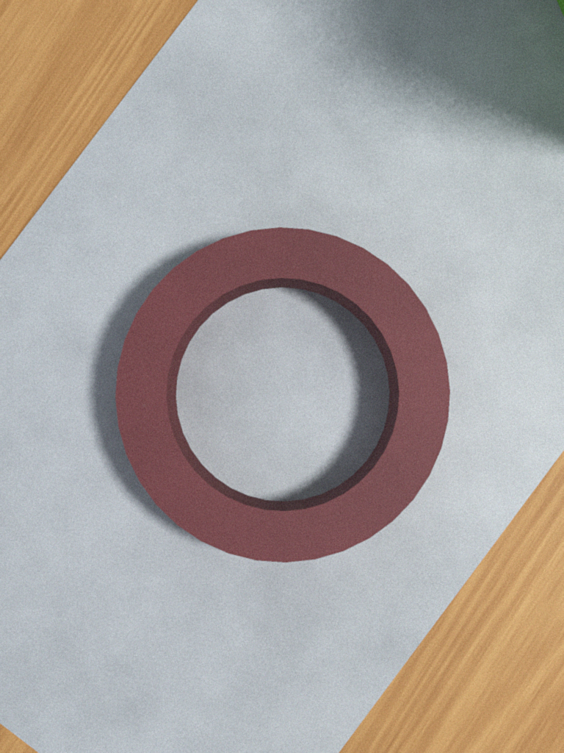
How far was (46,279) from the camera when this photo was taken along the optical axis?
0.946ft

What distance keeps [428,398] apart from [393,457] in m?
0.022

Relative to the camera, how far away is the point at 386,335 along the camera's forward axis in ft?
0.866

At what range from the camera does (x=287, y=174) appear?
0.289m

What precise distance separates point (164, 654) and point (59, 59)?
21.6 cm

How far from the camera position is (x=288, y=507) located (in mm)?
271

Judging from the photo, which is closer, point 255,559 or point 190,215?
point 255,559

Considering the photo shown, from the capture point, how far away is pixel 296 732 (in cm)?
28.5

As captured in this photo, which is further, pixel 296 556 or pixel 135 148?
pixel 135 148

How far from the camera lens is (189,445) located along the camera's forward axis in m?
0.287

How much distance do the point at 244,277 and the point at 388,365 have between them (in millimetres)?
58

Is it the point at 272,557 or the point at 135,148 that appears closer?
the point at 272,557

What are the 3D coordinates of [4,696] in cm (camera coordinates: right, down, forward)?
(-9.8, 11.3, 28.5)

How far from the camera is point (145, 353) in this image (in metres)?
0.264

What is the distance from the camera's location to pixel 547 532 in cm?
28.8

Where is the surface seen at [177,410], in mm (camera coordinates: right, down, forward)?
(-37, 12, 287)

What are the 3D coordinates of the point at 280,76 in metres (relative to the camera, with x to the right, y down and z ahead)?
(0.000, -0.108, 0.290)

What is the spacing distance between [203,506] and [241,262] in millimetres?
80

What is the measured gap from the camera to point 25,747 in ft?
0.940

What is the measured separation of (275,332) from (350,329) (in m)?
0.027

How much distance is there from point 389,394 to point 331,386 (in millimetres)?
21
